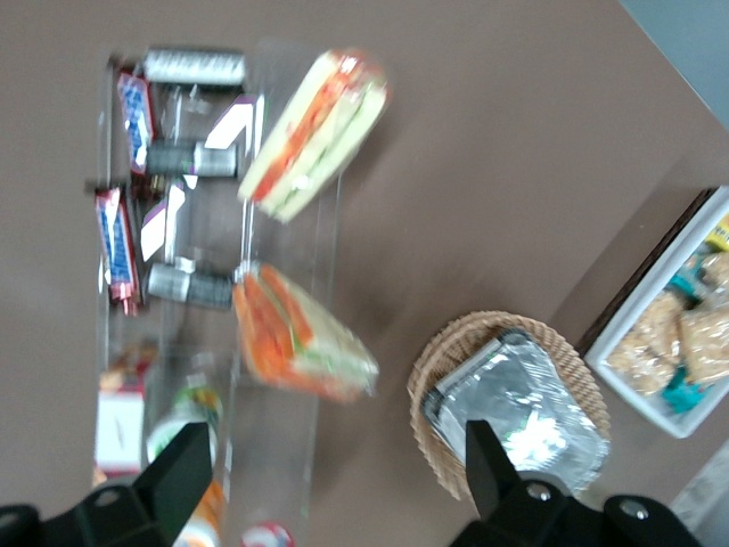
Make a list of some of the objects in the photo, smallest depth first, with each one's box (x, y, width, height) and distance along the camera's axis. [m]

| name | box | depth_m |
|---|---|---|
| wrapped sandwich | [238, 50, 150, 172] | 0.277 |
| plastic wrapped snack | [234, 264, 144, 138] | 0.299 |
| white box | [95, 392, 50, 81] | 0.425 |
| plastic wrapped snack | [423, 329, 186, 163] | 0.547 |
| round wicker basket | [408, 311, 201, 188] | 0.562 |
| clear plastic organizer | [97, 50, 242, 496] | 0.569 |
| plastic wrapped snack | [680, 301, 49, 82] | 0.573 |
| plastic wrapped snack | [607, 291, 76, 104] | 0.610 |
| clear plastic organizer | [585, 187, 144, 251] | 0.620 |

